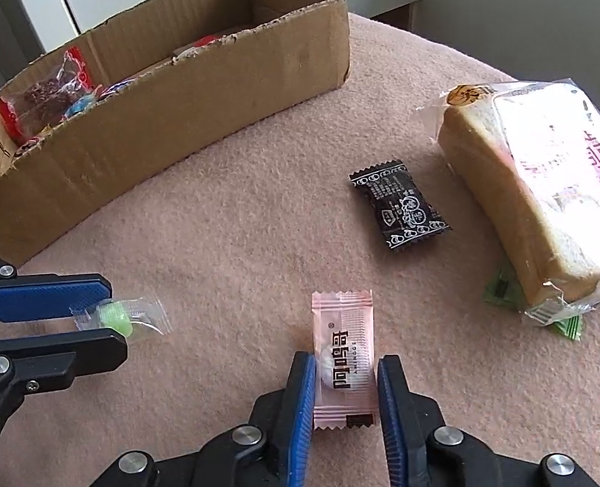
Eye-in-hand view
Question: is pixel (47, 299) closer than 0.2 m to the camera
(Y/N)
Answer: Y.

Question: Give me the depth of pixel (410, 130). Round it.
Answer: 0.20 m.

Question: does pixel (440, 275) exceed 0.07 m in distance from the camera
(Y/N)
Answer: Y.

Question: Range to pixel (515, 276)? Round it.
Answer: 0.14 m.

